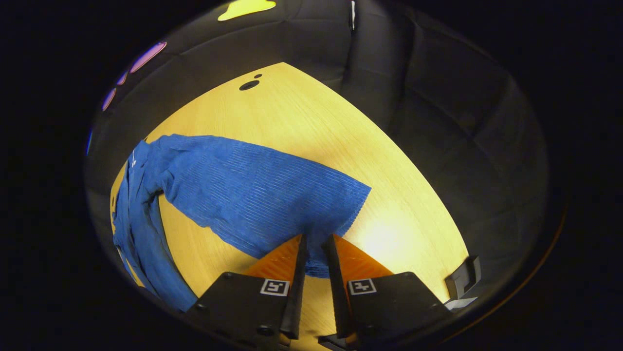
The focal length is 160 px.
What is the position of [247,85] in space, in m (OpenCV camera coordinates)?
(-0.175, -0.287, 0.316)

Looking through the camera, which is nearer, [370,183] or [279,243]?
[279,243]

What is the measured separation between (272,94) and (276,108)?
69 millimetres

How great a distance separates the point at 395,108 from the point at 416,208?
1.894ft

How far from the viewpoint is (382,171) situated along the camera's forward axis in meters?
0.17

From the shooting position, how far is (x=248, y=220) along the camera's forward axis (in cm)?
15.4

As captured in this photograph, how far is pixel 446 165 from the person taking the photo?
0.44 meters

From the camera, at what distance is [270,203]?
163 millimetres

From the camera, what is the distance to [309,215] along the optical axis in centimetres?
15.3

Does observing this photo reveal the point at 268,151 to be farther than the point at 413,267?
Yes

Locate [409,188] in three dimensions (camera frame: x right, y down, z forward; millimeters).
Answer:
(112, 12, 157)

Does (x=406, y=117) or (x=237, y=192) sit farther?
(x=406, y=117)

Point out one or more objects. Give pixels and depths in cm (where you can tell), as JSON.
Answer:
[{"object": "blue ribbed garment", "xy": [253, 190], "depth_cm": 17.0}, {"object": "black bracket", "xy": [462, 277]}, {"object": "cuff", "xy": [350, 200], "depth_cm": 15.6}, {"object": "yellow wooden table", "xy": [302, 117], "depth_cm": 22.4}]

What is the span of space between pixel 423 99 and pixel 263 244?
64.2cm

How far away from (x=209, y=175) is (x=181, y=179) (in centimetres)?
6.2

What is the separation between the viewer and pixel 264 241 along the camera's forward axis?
14.2cm

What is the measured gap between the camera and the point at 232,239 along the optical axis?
14.5cm

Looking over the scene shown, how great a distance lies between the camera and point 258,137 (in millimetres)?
212
